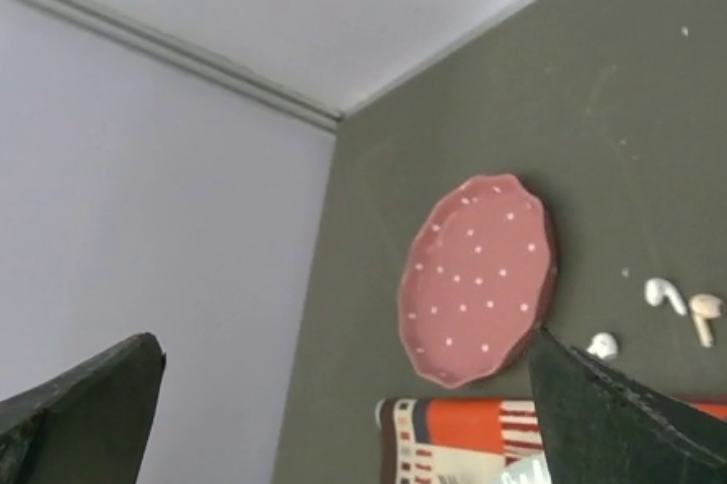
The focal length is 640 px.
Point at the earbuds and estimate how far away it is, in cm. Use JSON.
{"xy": [662, 292], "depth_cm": 42.2}
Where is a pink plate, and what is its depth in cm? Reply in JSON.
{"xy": [481, 271], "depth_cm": 57.8}
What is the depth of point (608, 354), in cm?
44.5
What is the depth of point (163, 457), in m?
0.810
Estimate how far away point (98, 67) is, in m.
0.836
